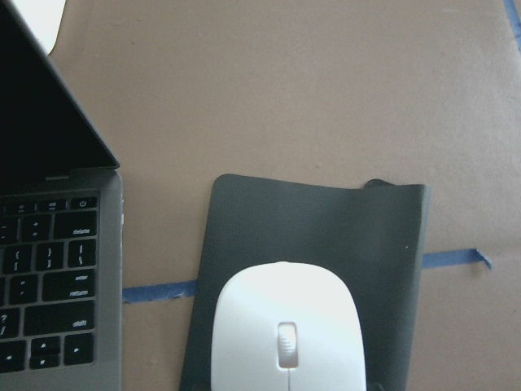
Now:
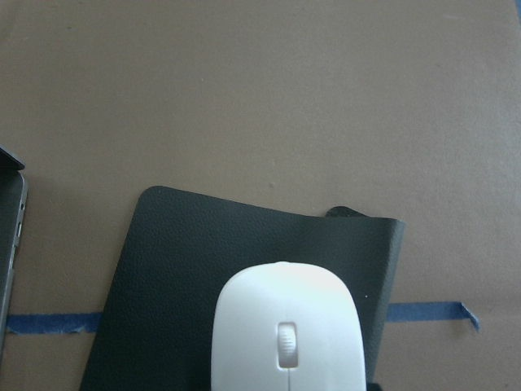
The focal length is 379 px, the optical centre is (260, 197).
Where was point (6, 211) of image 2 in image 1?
[108, 204]
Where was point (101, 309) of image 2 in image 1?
[195, 277]
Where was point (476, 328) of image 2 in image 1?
[489, 268]
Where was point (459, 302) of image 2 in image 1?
[474, 249]
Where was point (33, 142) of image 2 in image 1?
[116, 145]
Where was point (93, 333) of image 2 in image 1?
[191, 297]
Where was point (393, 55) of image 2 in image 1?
[405, 47]
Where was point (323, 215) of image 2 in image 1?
[362, 187]
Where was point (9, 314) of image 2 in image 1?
[123, 287]
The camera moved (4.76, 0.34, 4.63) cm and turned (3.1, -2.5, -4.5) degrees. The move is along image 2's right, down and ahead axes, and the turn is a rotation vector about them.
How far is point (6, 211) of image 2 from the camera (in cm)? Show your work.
Match in image 1: (108, 204)
Lens distortion: small
Corrected for the turn = (108, 204) rotated by (-3.1, 2.5, 4.5) degrees = (126, 213)
Parallax in x = 126 - 6 = 120 px
Pixels from centre = 126 - 260 = -134 px
Depth = (focal length * move right - pixels from centre * move ahead) / parallax = (379 * 4.76 - (-134) * 4.63) / 120 = (1804.04 - (-620.42)) / 120 = 2424.46 / 120 = 20.2 cm
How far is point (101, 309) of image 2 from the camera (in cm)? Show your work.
Match in image 1: (195, 277)
Lens distortion: small
Corrected for the turn = (195, 277) rotated by (-3.1, 2.5, 4.5) degrees = (204, 293)
Parallax in x = 204 - 101 = 103 px
Pixels from centre = 204 - 260 = -56 px
Depth = (focal length * move right - pixels from centre * move ahead) / parallax = (379 * 4.76 - (-56) * 4.63) / 103 = (1804.04 - (-259.28)) / 103 = 2063.32 / 103 = 20.0 cm
